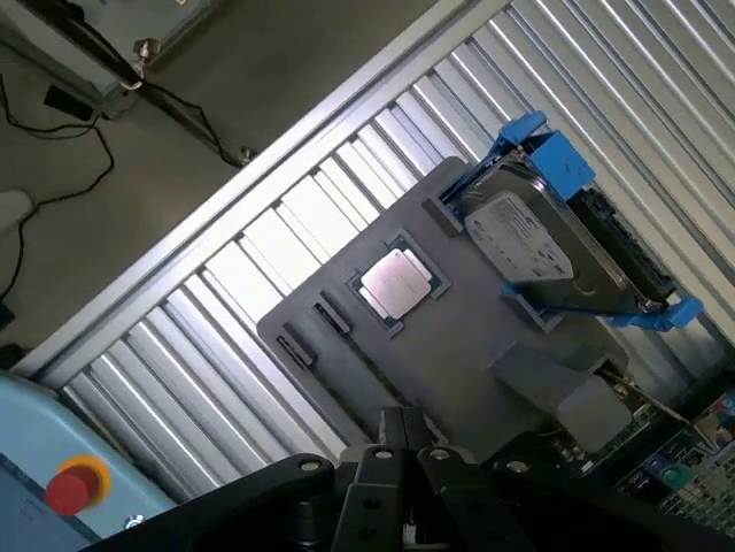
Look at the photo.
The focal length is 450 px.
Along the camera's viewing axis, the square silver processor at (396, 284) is 13 inches out.
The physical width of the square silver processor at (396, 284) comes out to 2 inches.
